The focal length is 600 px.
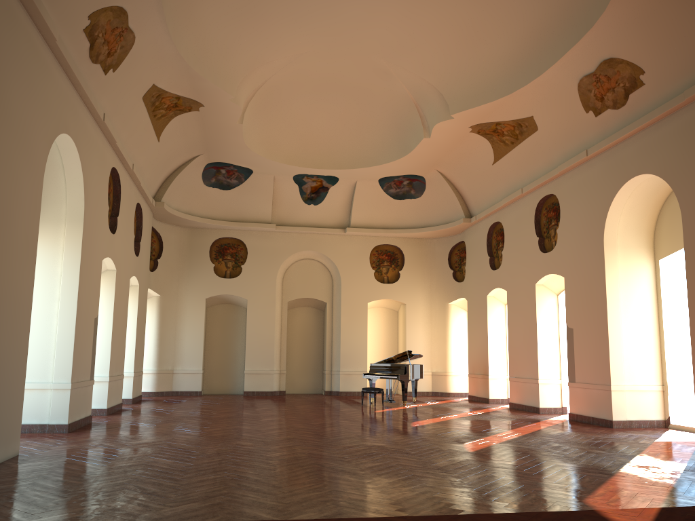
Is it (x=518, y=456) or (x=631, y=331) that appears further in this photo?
(x=631, y=331)

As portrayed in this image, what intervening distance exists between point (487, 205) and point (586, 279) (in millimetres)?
5504

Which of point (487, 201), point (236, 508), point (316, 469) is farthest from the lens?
point (487, 201)

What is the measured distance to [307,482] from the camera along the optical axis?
609 cm

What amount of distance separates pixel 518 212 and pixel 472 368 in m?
5.30

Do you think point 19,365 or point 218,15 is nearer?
point 19,365

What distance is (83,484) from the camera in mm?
5896

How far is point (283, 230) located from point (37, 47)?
40.4 ft

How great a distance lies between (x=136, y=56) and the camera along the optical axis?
34.8 feet

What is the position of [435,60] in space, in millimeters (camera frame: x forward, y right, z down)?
(13447, 1964, -4615)

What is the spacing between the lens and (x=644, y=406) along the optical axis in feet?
37.5

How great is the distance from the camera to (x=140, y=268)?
15733 millimetres

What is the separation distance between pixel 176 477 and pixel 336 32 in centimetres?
1012

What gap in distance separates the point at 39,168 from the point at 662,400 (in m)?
11.4

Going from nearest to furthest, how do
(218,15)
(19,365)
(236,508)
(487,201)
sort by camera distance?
1. (236,508)
2. (19,365)
3. (218,15)
4. (487,201)

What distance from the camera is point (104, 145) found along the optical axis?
11.4 metres

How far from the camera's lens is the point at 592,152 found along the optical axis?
1198 cm

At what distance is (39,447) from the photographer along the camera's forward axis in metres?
8.13

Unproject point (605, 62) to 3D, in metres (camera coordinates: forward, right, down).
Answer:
(10.65, 4.57, -3.62)

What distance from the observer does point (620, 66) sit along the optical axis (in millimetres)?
10505

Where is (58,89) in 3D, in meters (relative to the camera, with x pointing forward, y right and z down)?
(8.53, -4.10, -2.50)

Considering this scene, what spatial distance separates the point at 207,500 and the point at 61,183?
6.84 m
